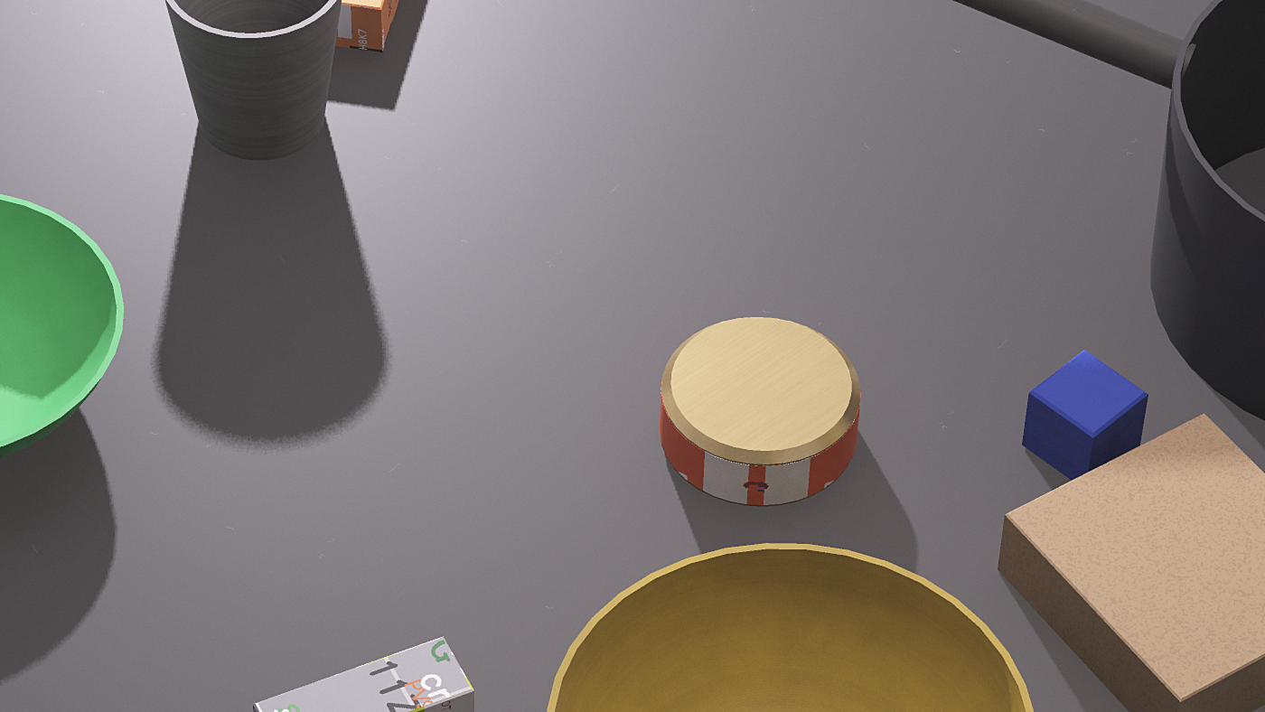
<question>Please tell me the depth of the can at (759, 411) as seen from the camera. Tell me briefly.</question>
<answer>The estimated depth of the can at (759, 411) from the camera is 5.8 ft.</answer>
<question>What's the z-distance of the cube at (1083, 416) from the camera? Tell me briefly.</question>
<answer>The distance from the camera to the cube at (1083, 416) is 5.8 ft.</answer>
<question>Quick one: depth of the surface at (848, 646)? Tell me briefly.</question>
<answer>The z-distance from the camera to the surface at (848, 646) is 5.5 ft.</answer>
<question>How far is the surface at (1211, 31) from where the picture was taken? Tell me briefly.</question>
<answer>The estimated depth of the surface at (1211, 31) from the camera is 6.0 ft.</answer>
<question>Could you check if the surface at (740, 648) is closer to the camera than 3.7 ft? Return a boolean.</question>
<answer>false</answer>
